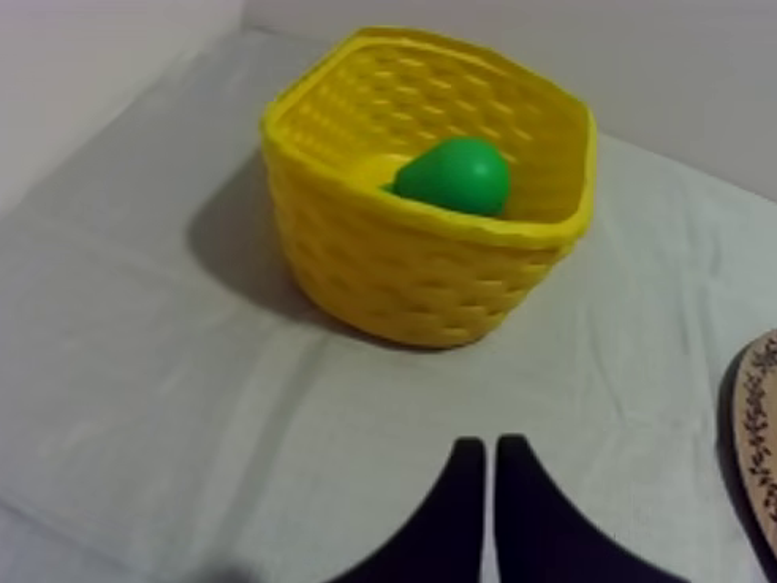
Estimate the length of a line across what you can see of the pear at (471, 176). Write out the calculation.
Actual size ≈ 7.2 cm
Edges: (414, 160), (510, 187)
Size in the image = √((510 - 414)² + (187 - 160)²) = 100 px
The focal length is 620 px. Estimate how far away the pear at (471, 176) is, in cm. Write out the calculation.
Distance from the camera = focal length · actual size / size in the image = 620 · 7.2 / 100 = 44.6 cm
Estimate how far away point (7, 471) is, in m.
0.24
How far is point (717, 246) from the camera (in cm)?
56.3
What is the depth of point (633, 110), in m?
0.65
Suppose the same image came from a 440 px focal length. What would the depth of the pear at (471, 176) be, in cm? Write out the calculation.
Distance from the camera = focal length · actual size / size in the image = 440 · 7.2 / 100 = 31.7 cm
